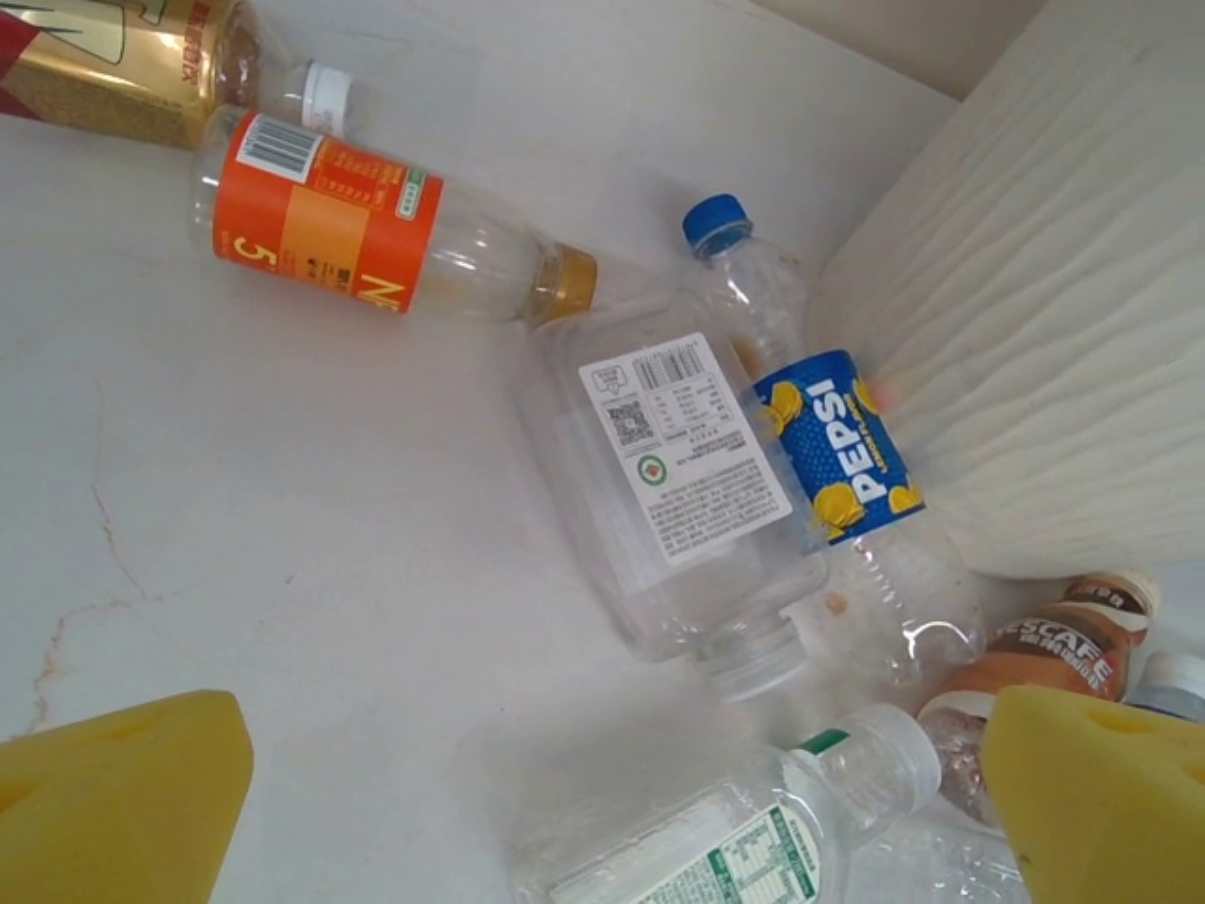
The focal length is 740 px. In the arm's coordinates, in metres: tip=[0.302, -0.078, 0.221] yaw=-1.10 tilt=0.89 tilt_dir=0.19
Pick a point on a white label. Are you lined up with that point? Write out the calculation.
White label: at (678, 483)
Where the gripper would land if lowered vertically: (438, 750)
Offset right in the image: about 0.078 m
Offset up in the image: about 0.095 m
Image right, in the arm's axes = (cos(yaw), sin(yaw)) = (cos(-1.10), sin(-1.10)) = (0.454, -0.891)
Image up, in the arm's axes = (-sin(yaw), cos(yaw)) = (0.891, 0.454)
Move = offset right * image right + offset up * image up = 0.078 * (0.454, -0.891) + 0.095 * (0.891, 0.454) = (0.120, -0.026) m
New position = tip + move = (0.302, -0.078) + (0.120, -0.026) = (0.422, -0.104) m
Distance to move = sqrt(0.120^2 + (-0.026)^2) = 0.123 m
Lined up (within 0.02 m)? 0.123 >= 0.02, so no
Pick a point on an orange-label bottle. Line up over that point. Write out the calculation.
Orange-label bottle: at (358, 226)
Where the gripper would land if lowered vertically: (438, 750)
Offset right in the image: about -0.049 m
Offset up in the image: about 0.181 m
Image right, in the arm's axes = (cos(yaw), sin(yaw)) = (cos(-1.10), sin(-1.10)) = (0.454, -0.891)
Image up, in the arm's axes = (-sin(yaw), cos(yaw)) = (0.891, 0.454)
Move = offset right * image right + offset up * image up = -0.049 * (0.454, -0.891) + 0.181 * (0.891, 0.454) = (0.139, 0.126) m
New position = tip + move = (0.302, -0.078) + (0.139, 0.126) = (0.441, 0.048) m
Distance to move = sqrt(0.139^2 + 0.126^2) = 0.188 m
Lined up before the move (within 0.02 m)? 0.188 >= 0.02, so no
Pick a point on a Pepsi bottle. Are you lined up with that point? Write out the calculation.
Pepsi bottle: at (819, 424)
Where the gripper would land if lowered vertically: (438, 750)
Offset right in the image: about 0.140 m
Offset up in the image: about 0.124 m
Image right, in the arm's axes = (cos(yaw), sin(yaw)) = (cos(-1.10), sin(-1.10)) = (0.454, -0.891)
Image up, in the arm's axes = (-sin(yaw), cos(yaw)) = (0.891, 0.454)
Move = offset right * image right + offset up * image up = 0.140 * (0.454, -0.891) + 0.124 * (0.891, 0.454) = (0.174, -0.068) m
New position = tip + move = (0.302, -0.078) + (0.174, -0.068) = (0.476, -0.146) m
Distance to move = sqrt(0.174^2 + (-0.068)^2) = 0.187 m
Lined up (within 0.02 m)? 0.187 >= 0.02, so no
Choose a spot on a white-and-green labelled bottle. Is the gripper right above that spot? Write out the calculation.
White-and-green labelled bottle: at (754, 839)
Where the gripper would land if lowered vertically: (438, 750)
Offset right in the image: about 0.097 m
Offset up in the image: about -0.028 m
Image right, in the arm's axes = (cos(yaw), sin(yaw)) = (cos(-1.10), sin(-1.10)) = (0.454, -0.891)
Image up, in the arm's axes = (-sin(yaw), cos(yaw)) = (0.891, 0.454)
Move = offset right * image right + offset up * image up = 0.097 * (0.454, -0.891) + (-0.028) * (0.891, 0.454) = (0.019, -0.099) m
New position = tip + move = (0.302, -0.078) + (0.019, -0.099) = (0.321, -0.177) m
Distance to move = sqrt(0.019^2 + (-0.099)^2) = 0.101 m
Lined up (within 0.02 m)? 0.101 >= 0.02, so no
